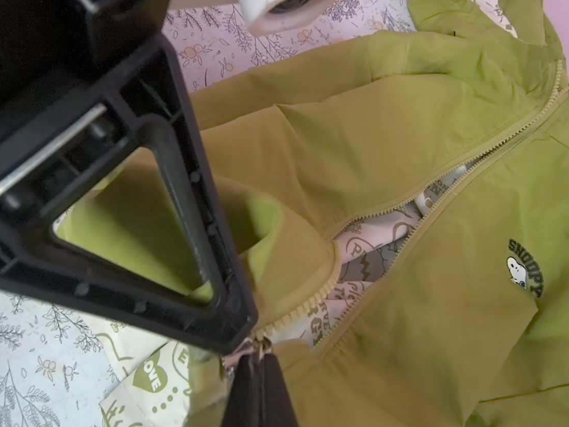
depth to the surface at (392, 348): 28 cm.
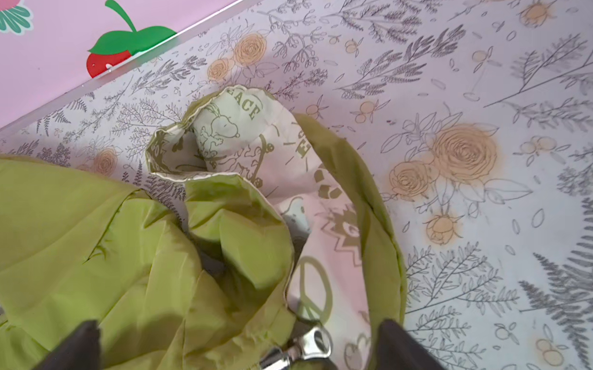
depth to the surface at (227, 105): 24 cm.
